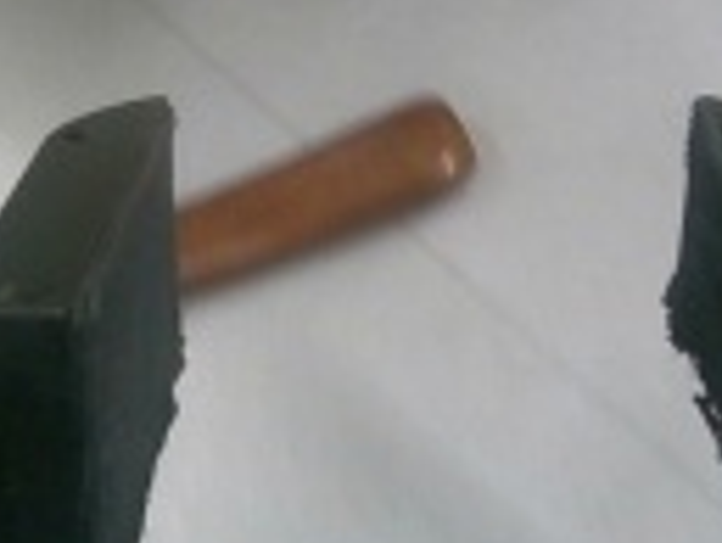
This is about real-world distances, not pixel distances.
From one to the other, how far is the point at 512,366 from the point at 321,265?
3.1 centimetres

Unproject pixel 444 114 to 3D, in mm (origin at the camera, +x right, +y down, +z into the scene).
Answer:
(13, -24, 186)

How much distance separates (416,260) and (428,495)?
34mm

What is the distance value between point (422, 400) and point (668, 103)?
0.062 metres

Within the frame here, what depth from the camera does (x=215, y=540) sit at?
0.161 metres

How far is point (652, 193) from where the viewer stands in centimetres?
18.1

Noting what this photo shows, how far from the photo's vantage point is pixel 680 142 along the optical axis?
0.185 metres

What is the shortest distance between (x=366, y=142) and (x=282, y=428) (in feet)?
0.148

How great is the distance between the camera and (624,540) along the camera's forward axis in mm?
158

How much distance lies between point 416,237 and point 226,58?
47mm

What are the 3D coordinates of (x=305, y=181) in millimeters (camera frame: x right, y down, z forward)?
(-8, -14, 182)

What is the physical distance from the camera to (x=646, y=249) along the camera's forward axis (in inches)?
6.95

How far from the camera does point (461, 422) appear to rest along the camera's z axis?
0.166 metres

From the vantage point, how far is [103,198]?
8.5 cm

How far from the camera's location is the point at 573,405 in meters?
0.166

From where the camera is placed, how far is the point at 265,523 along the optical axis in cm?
16.2

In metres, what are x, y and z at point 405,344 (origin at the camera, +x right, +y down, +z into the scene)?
(0.006, 0.010, 0.172)
